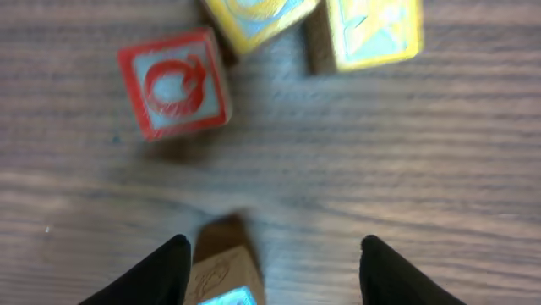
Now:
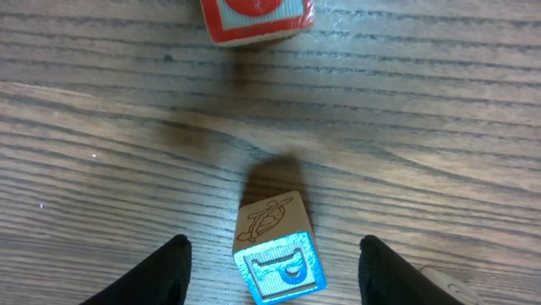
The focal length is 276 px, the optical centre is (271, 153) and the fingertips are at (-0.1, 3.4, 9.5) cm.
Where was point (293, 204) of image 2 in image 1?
[238, 260]
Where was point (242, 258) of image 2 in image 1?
out of view
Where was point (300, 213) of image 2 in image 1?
[243, 269]
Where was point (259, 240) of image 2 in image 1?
[205, 298]
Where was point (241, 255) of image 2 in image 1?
out of view
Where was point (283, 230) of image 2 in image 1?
[225, 288]
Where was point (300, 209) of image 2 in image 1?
[244, 264]
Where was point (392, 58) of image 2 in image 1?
[311, 129]
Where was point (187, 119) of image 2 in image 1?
[136, 192]
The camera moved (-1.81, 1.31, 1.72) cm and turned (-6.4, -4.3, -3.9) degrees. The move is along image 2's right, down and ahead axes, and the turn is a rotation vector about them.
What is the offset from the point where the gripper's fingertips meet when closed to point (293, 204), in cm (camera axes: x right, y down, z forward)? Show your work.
Match in image 1: (238, 260)
Lens distortion: small
Without the rotation = (238, 260) rotated by (6.4, 4.3, 3.9) degrees = (254, 224)
Disparity in x = 254 - 293 = -39 px
Pixels from centre = 254 - 271 = -17 px
Depth = (focal length * move right - pixels from centre * move ahead) / disparity = (276 * (-1.81) - (-17) * 1.72) / (-39) = (-499.56 - (-29.24)) / (-39) = -470.32 / (-39) = 12.1 cm
Right of the camera = (x - centre x) * depth / focal length = (293 - 271) * 12.1 / 276 = 1.0 cm
Down from the camera = (y - centre y) * depth / focal length = (204 - 153) * 12.1 / 276 = 2.2 cm
From the fingertips = (right, down, depth) - fingertips = (1.0, 2.2, 12.1) - (-0.1, 3.4, 9.5) = (1.1, -1.2, 2.6) cm
Between the fingers? no
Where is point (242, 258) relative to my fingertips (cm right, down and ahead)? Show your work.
Match in image 1: out of view, so can't triangulate
Depth by eye ≈ 10.1 cm
Right of the camera = (x - centre x) * depth / focal length = (242 - 271) * 10.1 / 276 = -1.1 cm
Down from the camera = (y - centre y) * depth / focal length = (258 - 153) * 10.1 / 276 = 3.8 cm
From the fingertips = (right, down, depth) - fingertips = (-1.1, 3.8, 10.1) - (-0.1, 3.4, 9.5) = (-1.0, 0.4, 0.6) cm
Between the fingers? yes
